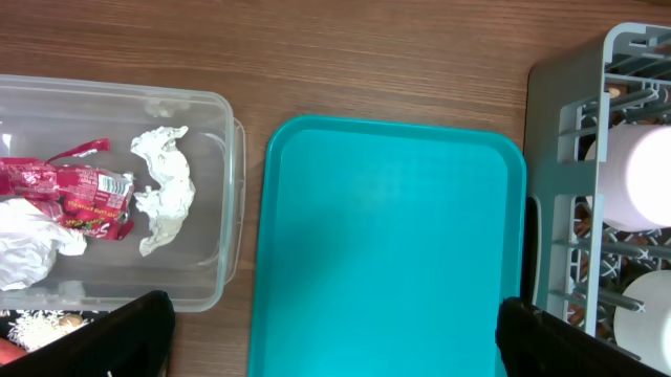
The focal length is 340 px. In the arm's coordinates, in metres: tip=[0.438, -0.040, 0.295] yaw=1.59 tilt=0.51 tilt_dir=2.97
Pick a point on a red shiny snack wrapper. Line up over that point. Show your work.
Red shiny snack wrapper: pixel (80, 194)
Going straight down, the gripper lands at: (308, 230)
Offset right in the picture ~ -0.237 m
Offset up in the picture ~ 0.039 m
Picture right, in the arm's axes = (cos(yaw), sin(yaw)) = (cos(1.59), sin(1.59)) = (-0.019, 1.000)
Picture up, in the arm's axes = (-sin(yaw), cos(yaw)) = (-1.000, -0.019)
Move = offset right * picture right + offset up * picture up = -0.237 * (-0.019, 1.000) + 0.039 * (-1.000, -0.019) = (-0.034, -0.238) m
Target = tip + move = (0.438, -0.040) + (-0.034, -0.238) = (0.404, -0.278) m
Distance to move = sqrt((-0.034)**2 + (-0.238)**2) = 0.240 m
Lined up already (within 0.02 m)? 0.240 >= 0.02, so no
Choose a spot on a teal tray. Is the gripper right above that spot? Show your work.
Teal tray: pixel (390, 257)
Going straight down, the gripper lands at: (308, 230)
Offset right in the picture ~ 0.095 m
Offset up in the picture ~ -0.031 m
Picture right, in the arm's axes = (cos(yaw), sin(yaw)) = (cos(1.59), sin(1.59)) = (-0.019, 1.000)
Picture up, in the arm's axes = (-sin(yaw), cos(yaw)) = (-1.000, -0.019)
Move = offset right * picture right + offset up * picture up = 0.095 * (-0.019, 1.000) + (-0.031) * (-1.000, -0.019) = (0.029, 0.096) m
Target = tip + move = (0.438, -0.040) + (0.029, 0.096) = (0.467, 0.056) m
Distance to move = sqrt(0.029**2 + 0.096**2) = 0.100 m
Lined up (within 0.02 m)? 0.100 >= 0.02, so no
